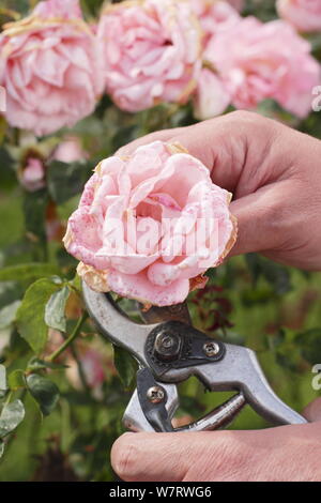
Prompt: When you look at this picture and think about how far things are from the camera, which would you say is nearer, the pink rose at (150, 225) or the green leaf at (35, 314)?
Response: The closer one is the pink rose.

Prompt: How far is the pruning shears from me, looking through this camera?
Response: Roughly 25.2 inches.

Prompt: camera to the shear pivot bolt at (167, 346) distance pls
Response: The depth is 25.1 inches.

Prompt: closest to cam between the spot at (154, 428) and the spot at (307, 341)?
Response: Closer: the spot at (154, 428)

Prompt: distance the pink rose at (150, 225) and the green leaf at (35, 314)
Response: About 5.2 inches.

Prompt: What's the spatial distance between the pruning shears at (178, 364) and the shear pivot bolt at (167, 346)?
Response: Around 0.4 inches, point to point.

Prompt: Does the spot at (255, 148) sit beyond the 20 inches mark from the camera? Write 1 for yes and 0 for no.
Response: 1

